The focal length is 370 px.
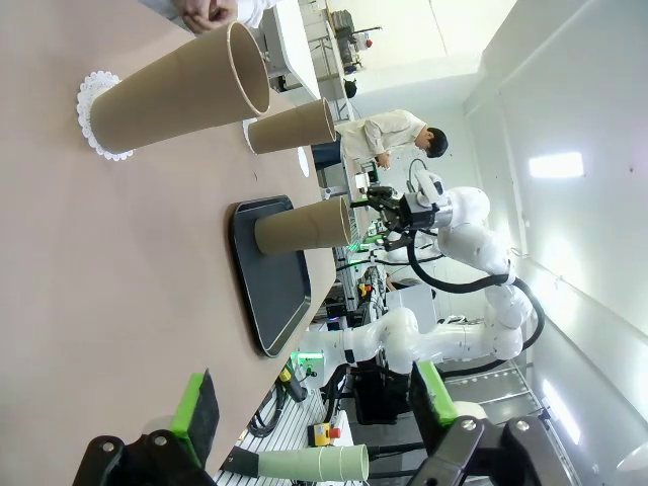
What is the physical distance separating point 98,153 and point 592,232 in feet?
10.495

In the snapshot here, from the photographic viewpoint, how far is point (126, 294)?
0.312 metres

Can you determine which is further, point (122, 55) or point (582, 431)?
point (582, 431)

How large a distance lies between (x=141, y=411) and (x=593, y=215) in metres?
3.141

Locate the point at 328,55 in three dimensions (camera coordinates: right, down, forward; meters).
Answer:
(0.123, -2.152, 3.653)

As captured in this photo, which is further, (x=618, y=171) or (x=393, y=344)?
(x=618, y=171)

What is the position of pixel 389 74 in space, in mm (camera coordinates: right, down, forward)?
(792, -1942, 3678)

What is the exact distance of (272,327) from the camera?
2.140 feet

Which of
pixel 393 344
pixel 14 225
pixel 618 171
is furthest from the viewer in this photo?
pixel 618 171

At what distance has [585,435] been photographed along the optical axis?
2.469 m

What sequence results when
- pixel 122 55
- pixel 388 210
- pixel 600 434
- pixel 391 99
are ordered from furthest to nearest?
pixel 391 99
pixel 600 434
pixel 388 210
pixel 122 55

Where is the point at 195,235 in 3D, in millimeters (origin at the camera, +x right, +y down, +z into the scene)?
(-157, -20, 456)

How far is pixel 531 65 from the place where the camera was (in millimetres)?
2678

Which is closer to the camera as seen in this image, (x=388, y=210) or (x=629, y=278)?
(x=388, y=210)

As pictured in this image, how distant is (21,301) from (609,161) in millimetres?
3010

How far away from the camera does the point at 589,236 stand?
7.968 feet

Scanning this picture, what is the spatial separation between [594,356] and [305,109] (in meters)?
3.211

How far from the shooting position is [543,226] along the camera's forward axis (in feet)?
10.470

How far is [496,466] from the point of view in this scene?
0.289 ft

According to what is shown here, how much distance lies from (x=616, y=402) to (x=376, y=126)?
2950 millimetres

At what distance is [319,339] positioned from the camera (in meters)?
1.108

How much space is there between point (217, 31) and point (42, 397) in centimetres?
30.2

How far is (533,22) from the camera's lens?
7.676ft
